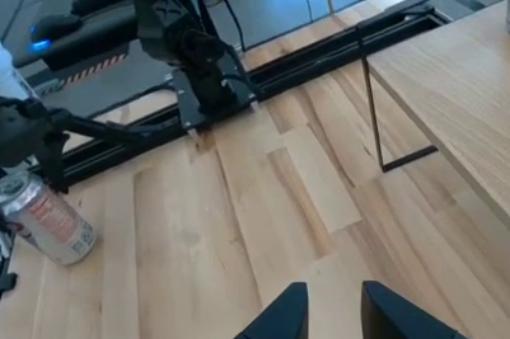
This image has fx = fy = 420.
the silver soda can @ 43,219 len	13.0 cm
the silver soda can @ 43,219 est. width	6.6 cm
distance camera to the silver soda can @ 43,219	49.0 cm
